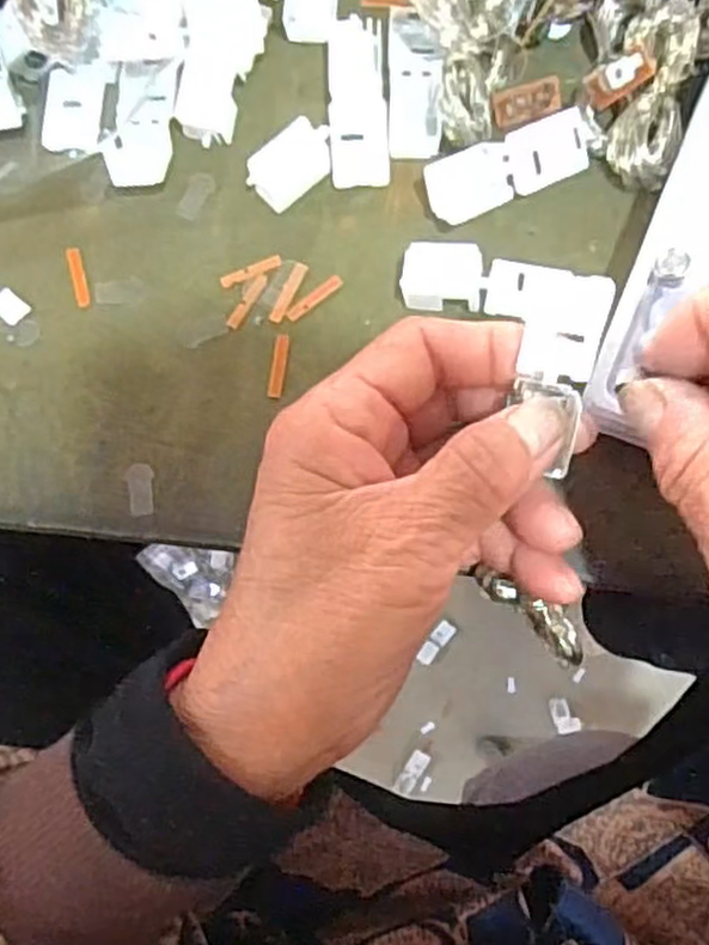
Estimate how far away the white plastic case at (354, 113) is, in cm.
28.6
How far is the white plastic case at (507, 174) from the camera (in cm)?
27.8
